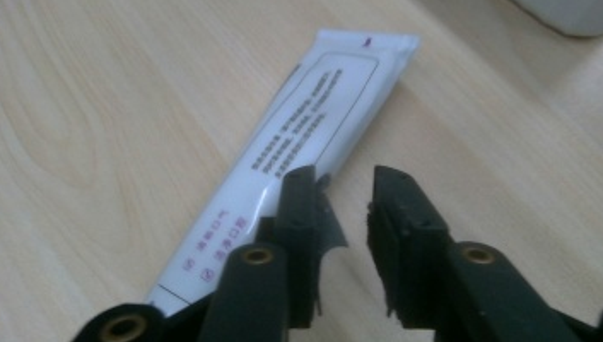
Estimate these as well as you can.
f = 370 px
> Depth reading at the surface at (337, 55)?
~15.4 cm.
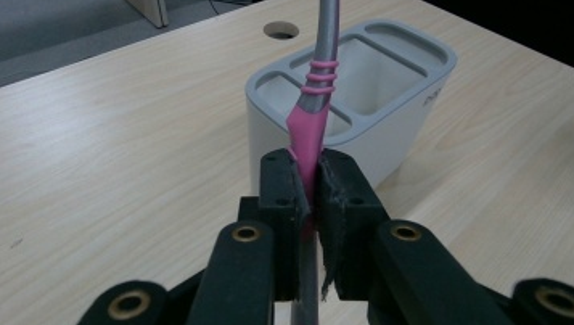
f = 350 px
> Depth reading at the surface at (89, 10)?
~169.3 cm.
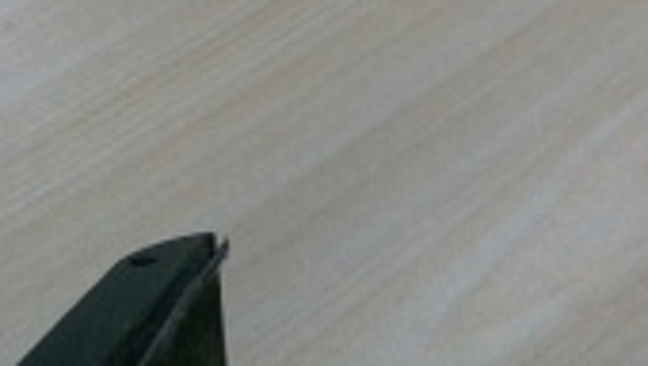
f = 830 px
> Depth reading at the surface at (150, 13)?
~19.3 cm.
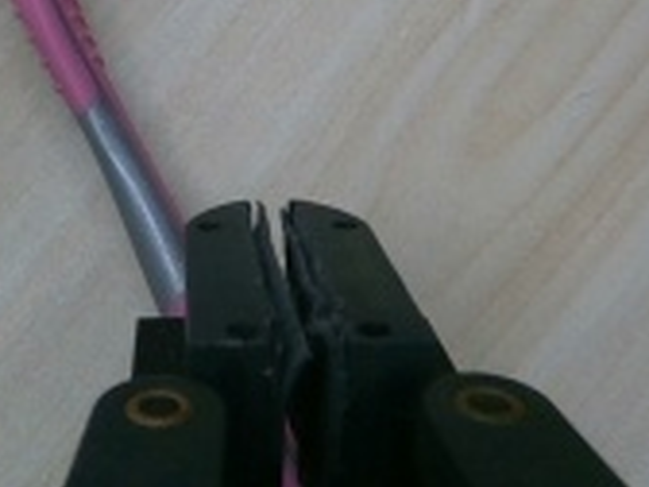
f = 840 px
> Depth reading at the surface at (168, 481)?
~6.2 cm.
